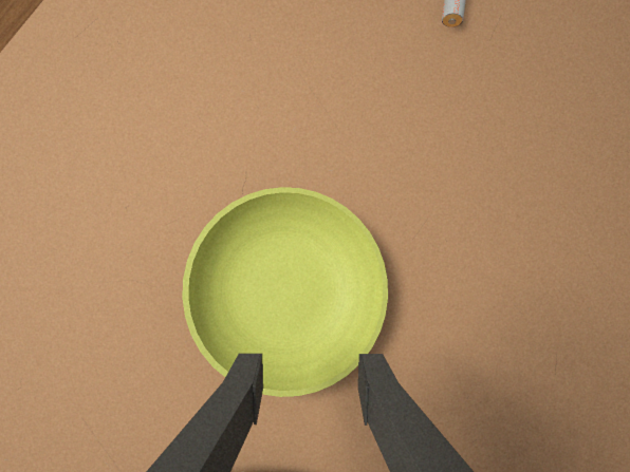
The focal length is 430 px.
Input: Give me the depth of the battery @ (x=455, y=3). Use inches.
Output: Somewhere near 11.5 in.
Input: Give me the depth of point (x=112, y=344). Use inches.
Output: Somewhere near 9.1 in.
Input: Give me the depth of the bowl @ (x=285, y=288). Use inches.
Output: Somewhere near 9.9 in.
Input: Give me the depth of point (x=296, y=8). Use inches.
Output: Somewhere near 11.1 in.
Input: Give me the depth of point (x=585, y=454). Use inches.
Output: Somewhere near 11.2 in.
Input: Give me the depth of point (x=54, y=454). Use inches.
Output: Somewhere near 8.6 in.
